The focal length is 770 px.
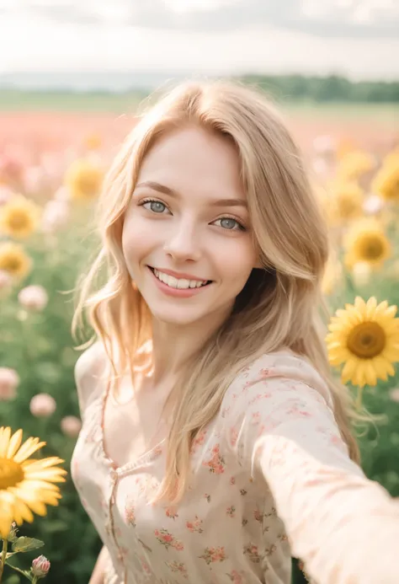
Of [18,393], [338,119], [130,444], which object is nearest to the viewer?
[130,444]

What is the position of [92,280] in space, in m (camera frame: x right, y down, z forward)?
(-0.21, -0.02, 1.55)

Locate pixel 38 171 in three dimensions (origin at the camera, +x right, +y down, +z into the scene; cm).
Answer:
(-56, -42, 268)

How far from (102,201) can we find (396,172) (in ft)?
4.24

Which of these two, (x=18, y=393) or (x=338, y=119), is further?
(x=338, y=119)

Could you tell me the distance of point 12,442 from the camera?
0.86 m

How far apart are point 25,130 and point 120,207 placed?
177 cm

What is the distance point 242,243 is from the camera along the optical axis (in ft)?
3.76

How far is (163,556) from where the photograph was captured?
1.19m

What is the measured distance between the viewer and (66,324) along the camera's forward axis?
234 cm

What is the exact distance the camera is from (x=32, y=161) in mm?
2744

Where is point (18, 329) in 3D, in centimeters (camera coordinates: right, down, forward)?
(-53, 11, 228)

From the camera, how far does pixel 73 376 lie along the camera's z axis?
2.17 m

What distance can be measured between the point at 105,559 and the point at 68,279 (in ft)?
3.86

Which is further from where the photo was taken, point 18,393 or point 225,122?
point 18,393

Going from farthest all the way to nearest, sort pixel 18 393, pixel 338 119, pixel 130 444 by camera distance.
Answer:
pixel 338 119 > pixel 18 393 > pixel 130 444

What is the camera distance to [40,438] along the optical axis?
199 cm

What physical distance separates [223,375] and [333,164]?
195 centimetres

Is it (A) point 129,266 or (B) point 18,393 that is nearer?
(A) point 129,266

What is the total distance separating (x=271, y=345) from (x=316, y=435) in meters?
0.36

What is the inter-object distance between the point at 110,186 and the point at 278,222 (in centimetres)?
36

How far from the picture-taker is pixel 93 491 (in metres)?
1.33

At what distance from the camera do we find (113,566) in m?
1.44
